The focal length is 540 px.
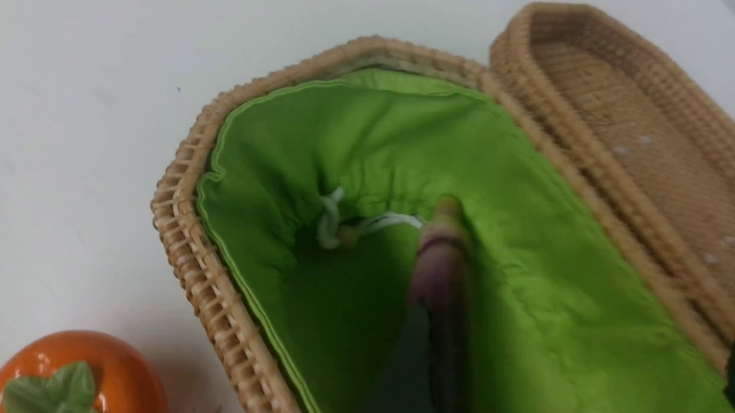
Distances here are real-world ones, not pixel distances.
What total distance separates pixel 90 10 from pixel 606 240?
17.53 inches

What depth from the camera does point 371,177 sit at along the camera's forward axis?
12.55 inches

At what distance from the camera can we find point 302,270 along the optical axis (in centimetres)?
32.1

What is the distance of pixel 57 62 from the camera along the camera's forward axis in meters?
0.436

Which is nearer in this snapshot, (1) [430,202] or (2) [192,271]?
(2) [192,271]

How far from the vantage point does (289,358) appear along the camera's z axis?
0.209 meters

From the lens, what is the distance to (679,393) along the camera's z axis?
0.222 metres

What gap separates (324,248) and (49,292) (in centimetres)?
17.8

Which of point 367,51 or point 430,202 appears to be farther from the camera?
point 430,202

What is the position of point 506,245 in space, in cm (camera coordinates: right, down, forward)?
(7.5, 2.1, 28.9)

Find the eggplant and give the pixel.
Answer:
[440,270]

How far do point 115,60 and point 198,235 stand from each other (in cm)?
28.1

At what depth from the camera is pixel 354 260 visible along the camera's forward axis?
33.2 cm

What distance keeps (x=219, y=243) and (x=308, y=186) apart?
8.6 centimetres

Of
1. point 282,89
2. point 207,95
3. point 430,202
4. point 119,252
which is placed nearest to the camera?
point 282,89

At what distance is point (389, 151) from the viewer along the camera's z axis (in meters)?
0.304

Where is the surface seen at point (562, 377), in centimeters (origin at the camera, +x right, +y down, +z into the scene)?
(9.9, 8.7, 27.3)

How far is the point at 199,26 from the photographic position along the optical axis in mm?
463
